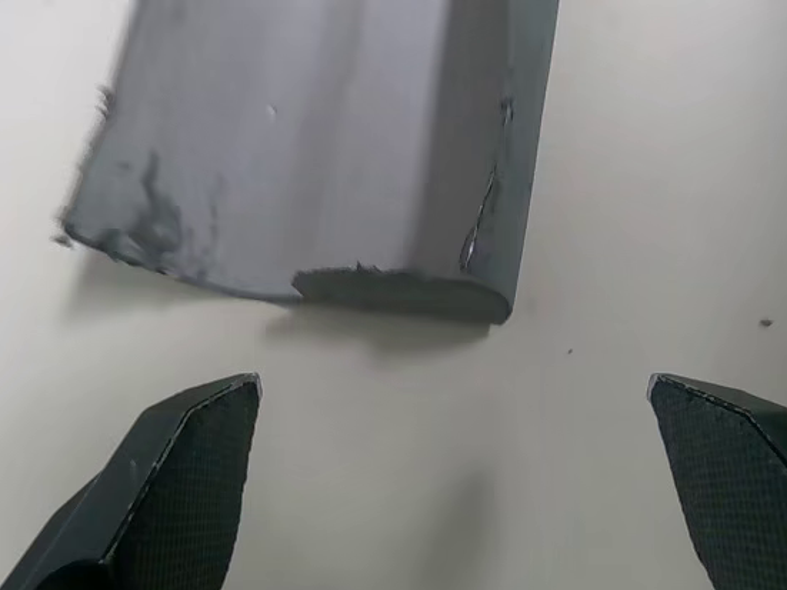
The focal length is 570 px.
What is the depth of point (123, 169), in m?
0.15
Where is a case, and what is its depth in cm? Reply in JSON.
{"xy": [332, 142], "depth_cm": 17.7}
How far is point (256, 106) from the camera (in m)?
0.18
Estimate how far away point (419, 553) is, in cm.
13.5
